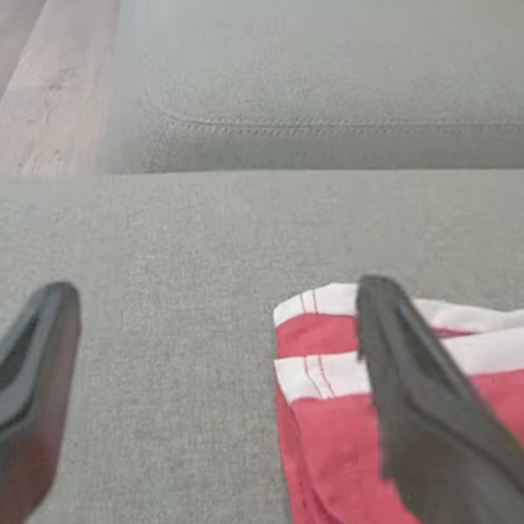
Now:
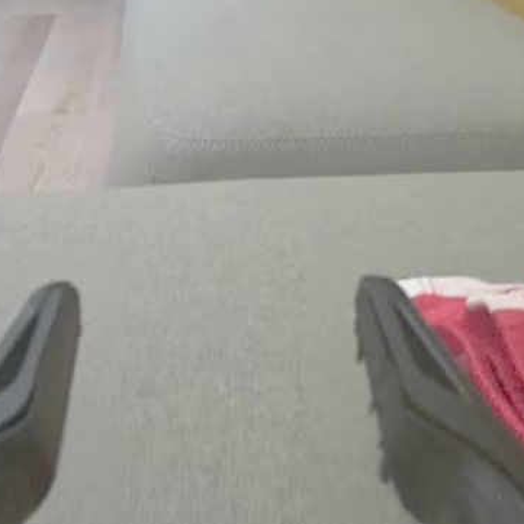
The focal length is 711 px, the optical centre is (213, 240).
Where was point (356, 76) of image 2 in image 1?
[373, 59]
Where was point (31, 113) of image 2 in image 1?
[22, 88]
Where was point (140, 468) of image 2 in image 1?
out of view
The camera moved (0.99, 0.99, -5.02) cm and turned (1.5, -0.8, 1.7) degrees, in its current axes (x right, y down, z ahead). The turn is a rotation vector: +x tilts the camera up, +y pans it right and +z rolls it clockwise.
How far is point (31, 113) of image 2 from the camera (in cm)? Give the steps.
Match in image 1: (22, 88)
Lens distortion: small
Corrected for the turn = (22, 88) rotated by (-1.5, 0.8, -1.7) degrees = (29, 113)
Shift in x = 29 - 31 = -2 px, too small to triangulate
Estimated depth ≈ 158.4 cm
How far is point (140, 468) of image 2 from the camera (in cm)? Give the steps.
Match in image 1: out of view, so can't triangulate
Estimated depth ≈ 26.5 cm
